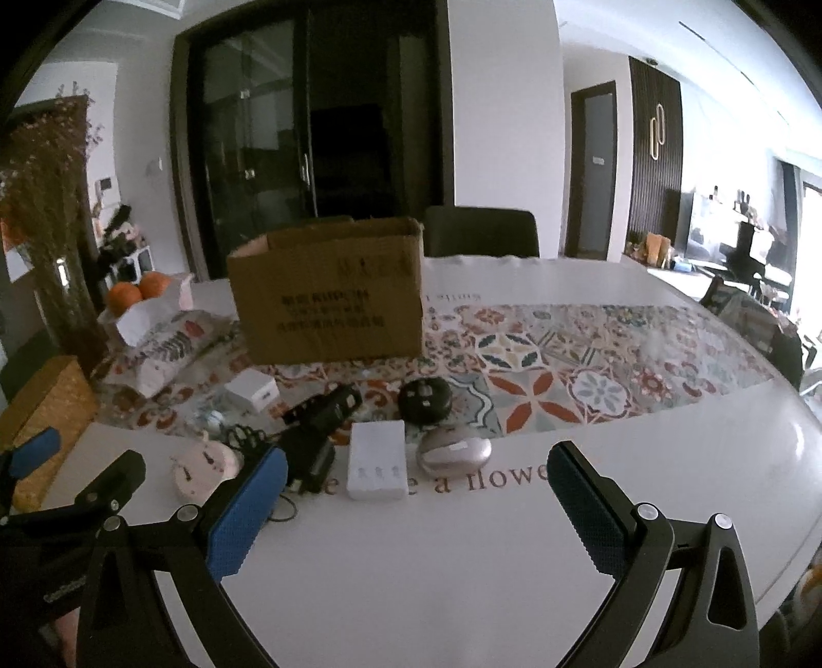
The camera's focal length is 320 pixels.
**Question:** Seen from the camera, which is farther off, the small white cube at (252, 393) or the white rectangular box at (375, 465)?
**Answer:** The small white cube

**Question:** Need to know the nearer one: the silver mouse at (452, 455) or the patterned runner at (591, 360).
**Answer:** The silver mouse

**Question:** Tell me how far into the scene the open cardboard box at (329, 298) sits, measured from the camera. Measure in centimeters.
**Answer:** 34.5cm

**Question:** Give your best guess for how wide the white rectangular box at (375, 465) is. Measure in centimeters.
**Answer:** 4.8cm

